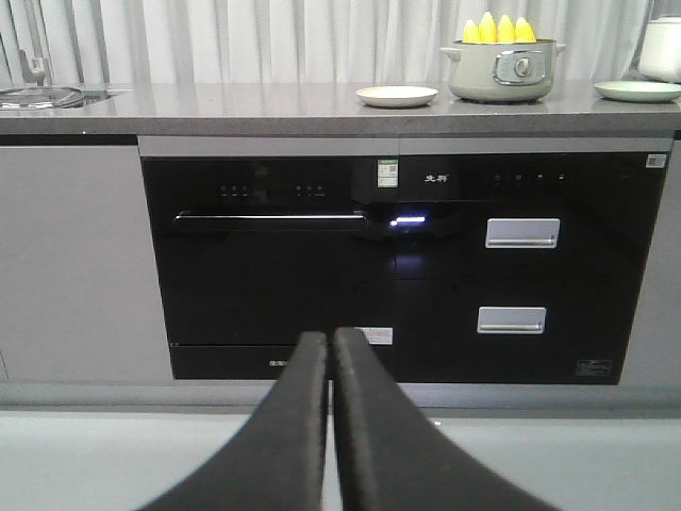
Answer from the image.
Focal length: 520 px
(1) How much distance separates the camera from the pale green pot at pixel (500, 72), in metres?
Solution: 1.17 m
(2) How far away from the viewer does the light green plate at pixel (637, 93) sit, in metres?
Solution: 1.17 m
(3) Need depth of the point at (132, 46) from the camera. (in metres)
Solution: 1.73 m
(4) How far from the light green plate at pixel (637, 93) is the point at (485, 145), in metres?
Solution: 0.36 m
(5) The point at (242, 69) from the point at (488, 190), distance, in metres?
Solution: 0.97 m
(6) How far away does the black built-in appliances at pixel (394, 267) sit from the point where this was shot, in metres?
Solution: 1.27 m
